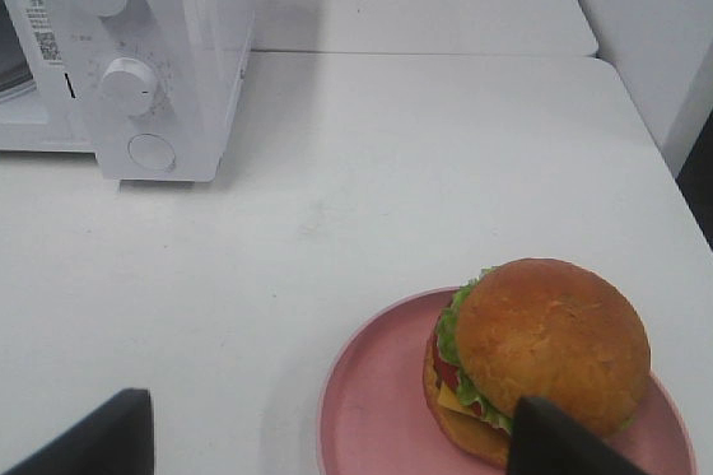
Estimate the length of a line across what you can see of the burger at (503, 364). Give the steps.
Actual span: about 12.2 cm
Endpoints: (424, 387), (643, 326)
Apparent span = sqrt((643 - 424)^2 + (387 - 326)^2) = 227 px
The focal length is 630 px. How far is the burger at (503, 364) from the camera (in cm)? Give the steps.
Distance = focal length * actual span / apparent span = 630 * 12.2 / 227 = 33.9 cm
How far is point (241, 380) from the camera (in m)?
0.415
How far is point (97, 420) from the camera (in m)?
0.099
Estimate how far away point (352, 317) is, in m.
0.450
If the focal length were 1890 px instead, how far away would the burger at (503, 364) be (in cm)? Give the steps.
Distance = focal length * actual span / apparent span = 1890 * 12.2 / 227 = 101.6 cm
